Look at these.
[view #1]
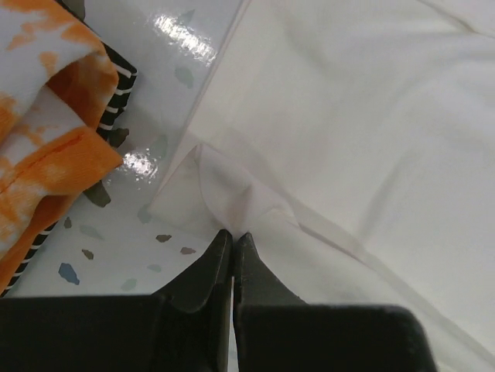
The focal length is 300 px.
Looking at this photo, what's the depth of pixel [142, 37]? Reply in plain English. Depth: 14.7 centimetres.
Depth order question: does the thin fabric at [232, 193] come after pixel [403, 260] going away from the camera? no
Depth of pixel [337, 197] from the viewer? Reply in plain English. It's 18.2 centimetres away.
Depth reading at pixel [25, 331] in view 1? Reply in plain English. The depth is 3.1 centimetres.
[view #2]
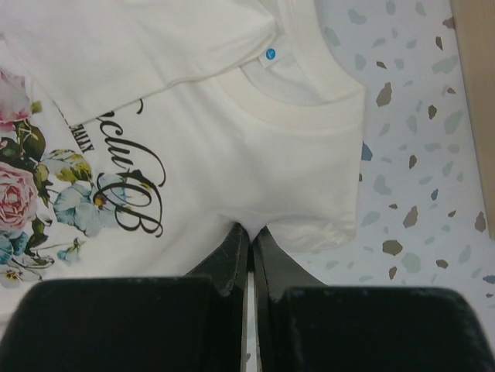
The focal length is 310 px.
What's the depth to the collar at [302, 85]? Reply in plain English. That's 26.7 centimetres.
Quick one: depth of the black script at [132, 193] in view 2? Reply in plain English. That's 26.7 centimetres.
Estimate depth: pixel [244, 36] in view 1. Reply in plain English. 15.2 centimetres, roughly.
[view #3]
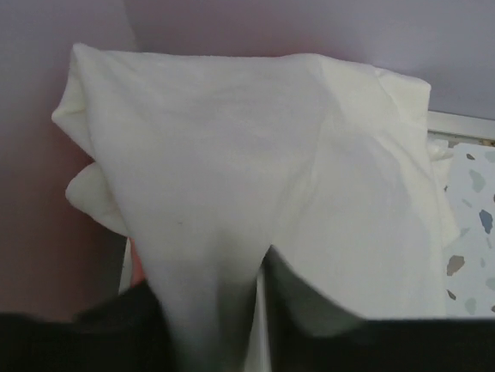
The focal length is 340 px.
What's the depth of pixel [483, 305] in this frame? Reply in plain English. Close to 28.8 centimetres.
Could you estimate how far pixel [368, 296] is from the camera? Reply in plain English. Roughly 21.2 centimetres from the viewpoint.
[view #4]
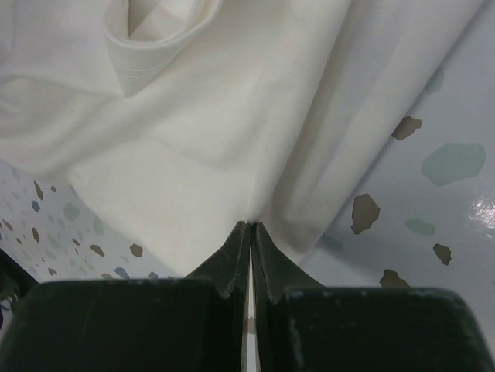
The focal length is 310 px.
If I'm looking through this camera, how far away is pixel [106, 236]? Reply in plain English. Maybe 25.3 centimetres.
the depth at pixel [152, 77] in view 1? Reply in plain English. Depth: 15.3 centimetres.
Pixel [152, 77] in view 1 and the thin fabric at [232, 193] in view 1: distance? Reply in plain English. Close to 7.4 centimetres.
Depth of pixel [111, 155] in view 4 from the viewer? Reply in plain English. Its depth is about 19.4 centimetres.
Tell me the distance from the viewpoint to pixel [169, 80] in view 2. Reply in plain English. Approximately 25.7 centimetres.
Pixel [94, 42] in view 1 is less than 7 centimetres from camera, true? no
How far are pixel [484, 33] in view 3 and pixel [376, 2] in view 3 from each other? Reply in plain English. Close to 7.8 centimetres.
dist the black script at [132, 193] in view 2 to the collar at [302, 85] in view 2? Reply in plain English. Roughly 17.7 centimetres in a straight line.
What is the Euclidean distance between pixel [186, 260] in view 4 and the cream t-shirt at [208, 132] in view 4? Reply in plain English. ~9.3 centimetres
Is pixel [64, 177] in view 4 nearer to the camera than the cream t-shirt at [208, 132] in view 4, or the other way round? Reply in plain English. Closer: the cream t-shirt at [208, 132] in view 4
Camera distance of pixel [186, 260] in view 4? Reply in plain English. Its depth is about 20.2 centimetres.
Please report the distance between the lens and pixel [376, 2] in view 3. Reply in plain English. Estimated at 20.5 centimetres.
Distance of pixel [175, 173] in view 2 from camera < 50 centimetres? yes
